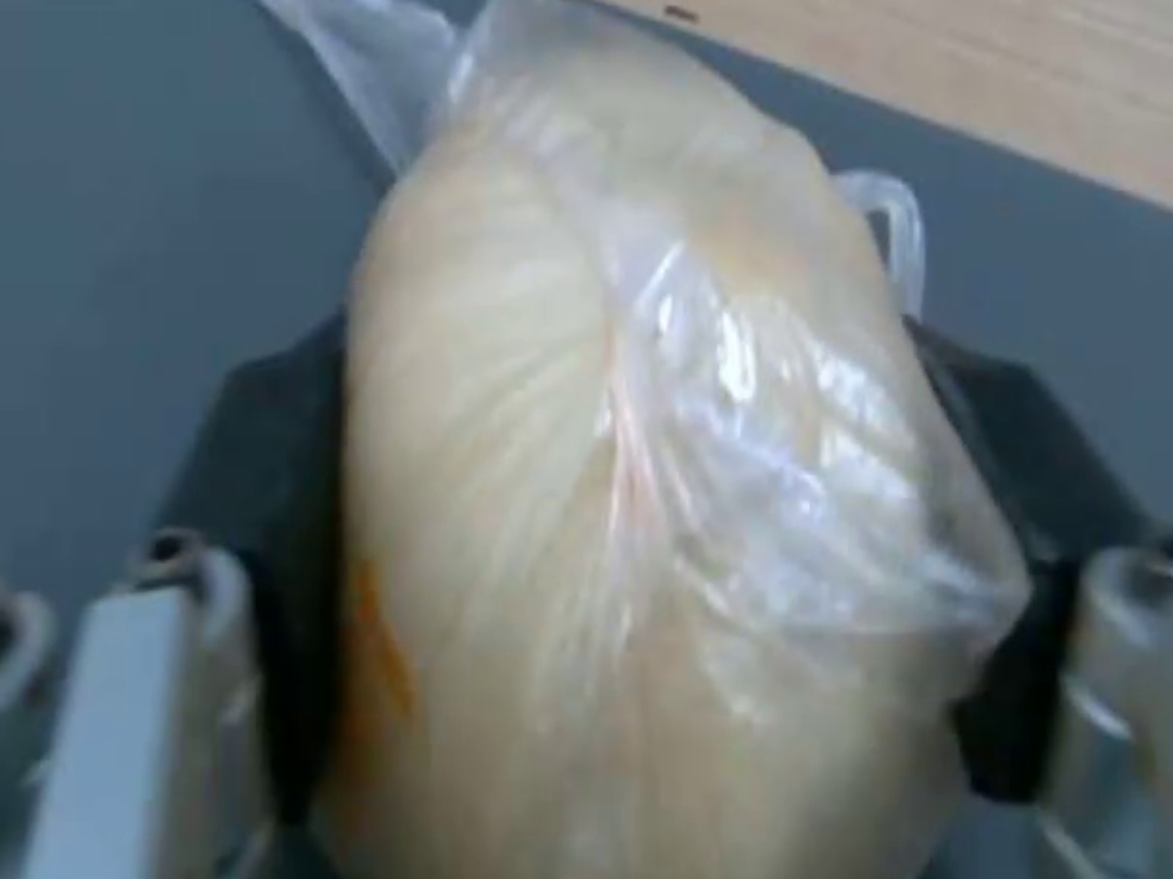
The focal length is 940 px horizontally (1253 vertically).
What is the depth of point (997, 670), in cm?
8.2
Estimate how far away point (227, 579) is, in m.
0.078
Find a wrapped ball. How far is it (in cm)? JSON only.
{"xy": [648, 512], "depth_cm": 8.2}
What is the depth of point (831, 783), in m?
0.081
